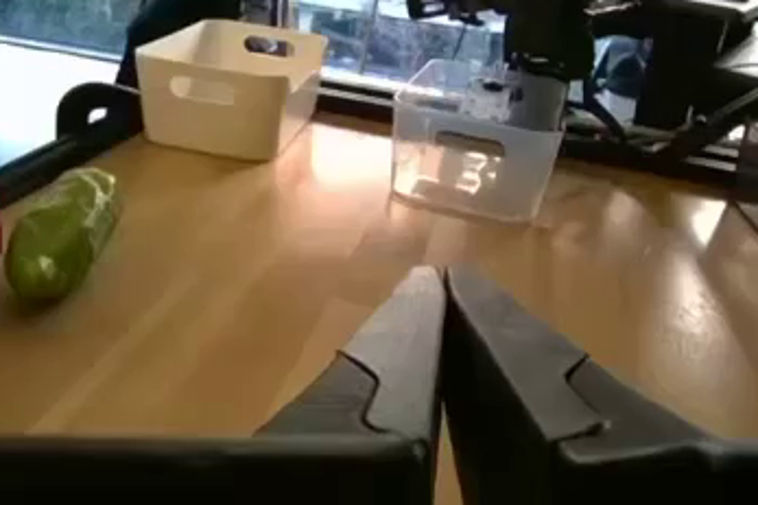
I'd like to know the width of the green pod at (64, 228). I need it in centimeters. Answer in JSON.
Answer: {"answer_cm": 4.4}
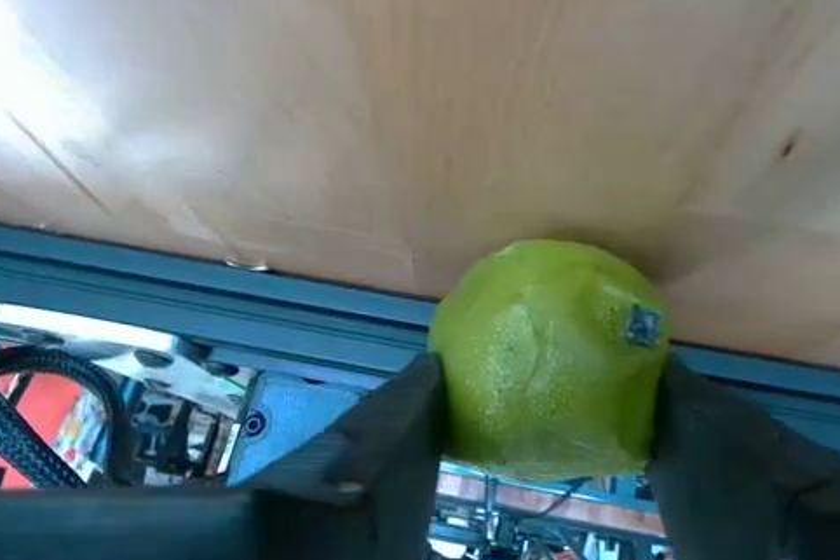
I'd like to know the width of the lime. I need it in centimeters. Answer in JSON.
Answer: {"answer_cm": 4.1}
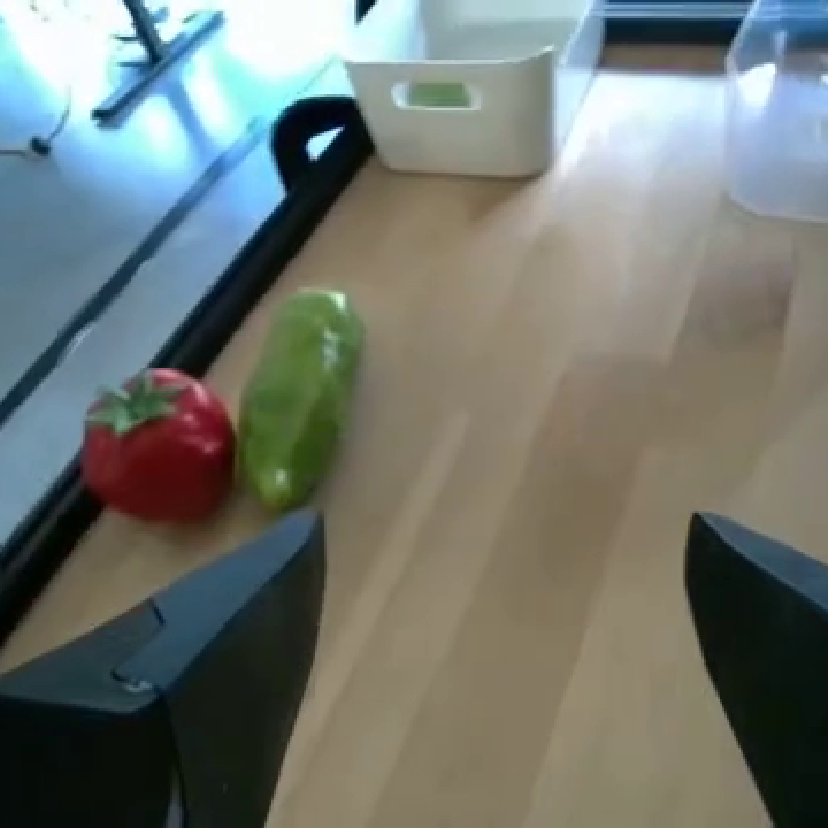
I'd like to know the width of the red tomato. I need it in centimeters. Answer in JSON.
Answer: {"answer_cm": 6.2}
